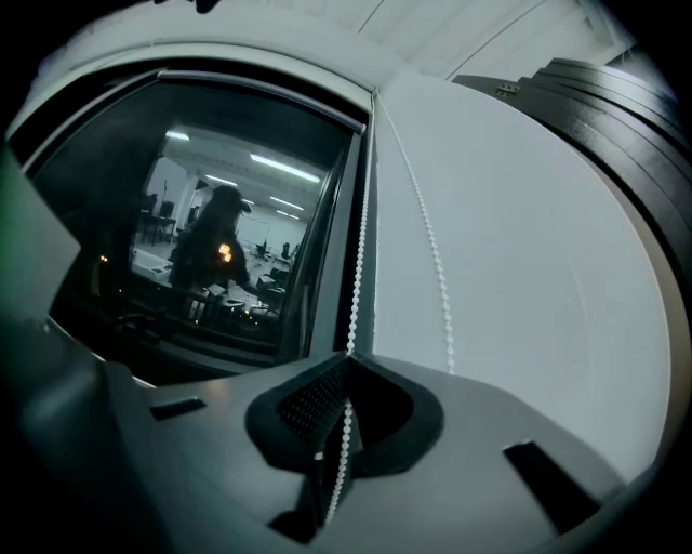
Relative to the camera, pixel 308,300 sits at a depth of 204 millimeters.
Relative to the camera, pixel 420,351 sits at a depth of 147 millimeters.
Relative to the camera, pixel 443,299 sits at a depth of 141 millimeters.
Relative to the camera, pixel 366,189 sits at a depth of 296 millimeters.
